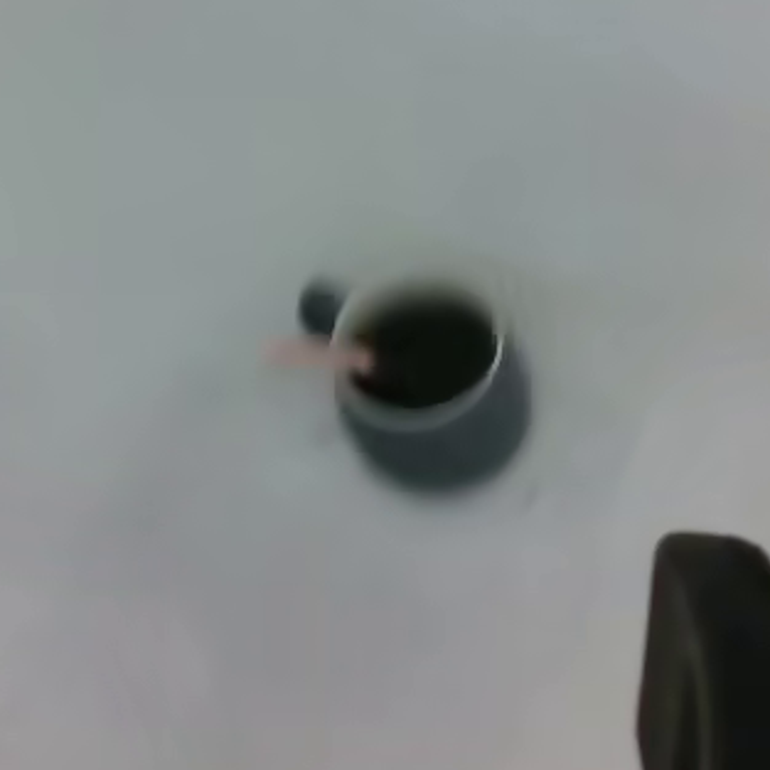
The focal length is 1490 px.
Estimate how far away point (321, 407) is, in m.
0.76
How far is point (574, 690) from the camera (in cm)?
67.0
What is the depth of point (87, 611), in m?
0.74
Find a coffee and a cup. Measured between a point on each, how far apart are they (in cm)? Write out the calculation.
Coffee: pixel (434, 345), depth ~ 69.9 cm
Cup: pixel (439, 407), depth ~ 67.5 cm
Difference in the image plane ~ 2.6 cm
Depth difference = 69.9 - 67.5 = 2.4 cm
Total distance = sqrt(difference in the image plane**2 + depth difference**2) = sqrt(2.6**2 + 2.4**2) = 3.5 cm
